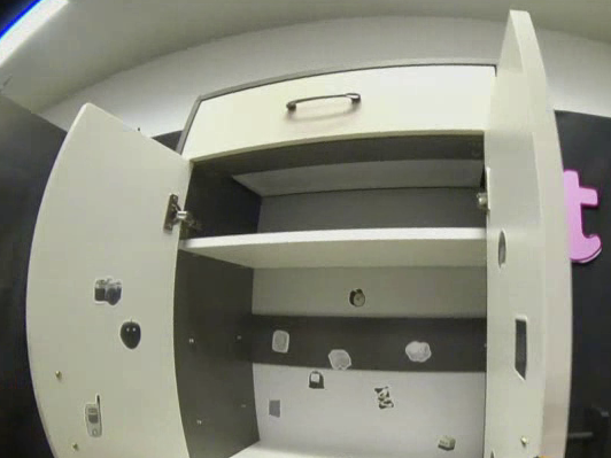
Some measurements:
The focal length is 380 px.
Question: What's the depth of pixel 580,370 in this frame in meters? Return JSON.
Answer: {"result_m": 0.657}

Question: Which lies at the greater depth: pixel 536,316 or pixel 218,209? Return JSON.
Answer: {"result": "pixel 218,209"}

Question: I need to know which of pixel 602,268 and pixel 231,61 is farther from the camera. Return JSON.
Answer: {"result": "pixel 231,61"}

